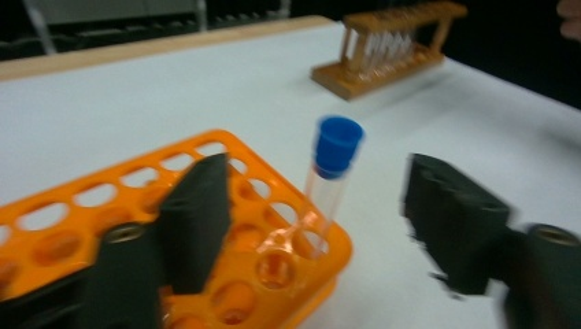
Which one is farther, camera-wise: the spot at pixel (407, 145) or the spot at pixel (337, 165)? Answer: the spot at pixel (407, 145)
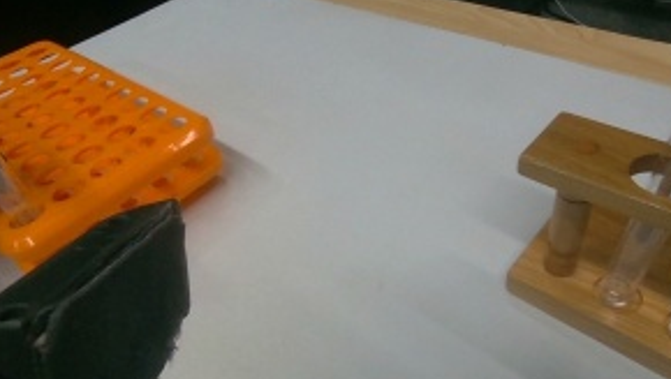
Which one is farther, camera-wise: the spot at pixel (98, 24) or the spot at pixel (452, 294)? Answer: the spot at pixel (98, 24)
